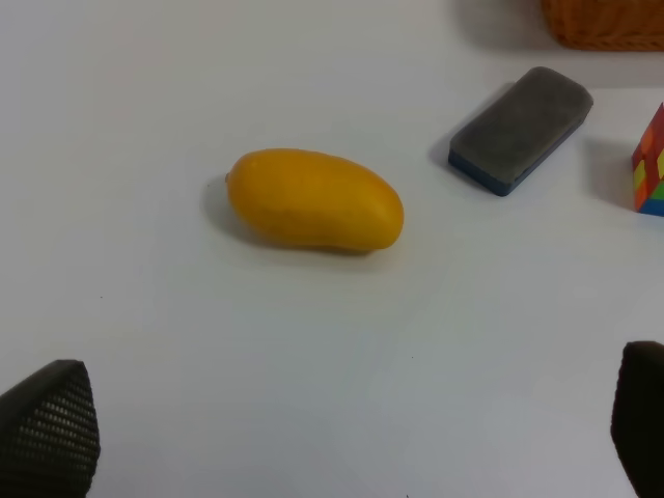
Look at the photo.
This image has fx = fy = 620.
<question>Which is farther away in this picture, pixel (172,479) or pixel (225,62)? Format: JSON</question>
<answer>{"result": "pixel (225,62)"}</answer>
<question>Which is the closer of the two, pixel (190,218) or pixel (443,21)? Format: JSON</question>
<answer>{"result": "pixel (190,218)"}</answer>
<question>How far away does pixel (248,282) sit from the point where this was shot? (Unit: cm) Format: JSON</question>
<answer>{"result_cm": 27.6}</answer>
<question>How far does the camera sit from pixel (626,225)? (Unit: cm) Format: JSON</question>
<answer>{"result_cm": 28.5}</answer>
<question>the depth at pixel (433,93)? (Unit: cm) Format: JSON</question>
<answer>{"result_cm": 33.0}</answer>
<question>Measure the straight-line distance from pixel (433,93) to pixel (248,282). (Unit: cm) Format: JSON</question>
<answer>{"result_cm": 14.3}</answer>
